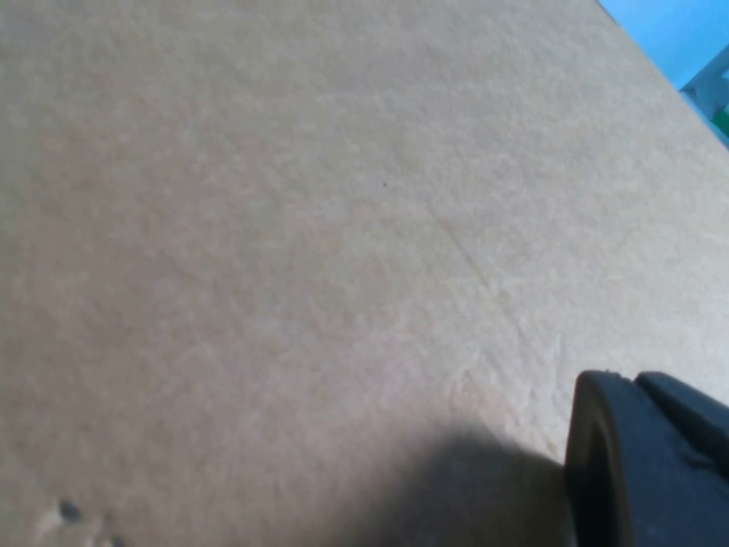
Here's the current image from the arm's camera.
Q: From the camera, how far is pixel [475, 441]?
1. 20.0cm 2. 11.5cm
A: 2. 11.5cm
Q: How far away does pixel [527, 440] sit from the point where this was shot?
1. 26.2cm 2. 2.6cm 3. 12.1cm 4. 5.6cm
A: 3. 12.1cm
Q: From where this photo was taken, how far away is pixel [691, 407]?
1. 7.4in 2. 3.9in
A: 2. 3.9in
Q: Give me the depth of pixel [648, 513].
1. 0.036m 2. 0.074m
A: 2. 0.074m
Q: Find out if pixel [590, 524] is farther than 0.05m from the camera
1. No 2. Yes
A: 2. Yes
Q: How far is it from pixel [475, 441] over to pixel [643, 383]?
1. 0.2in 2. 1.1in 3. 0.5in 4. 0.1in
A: 2. 1.1in
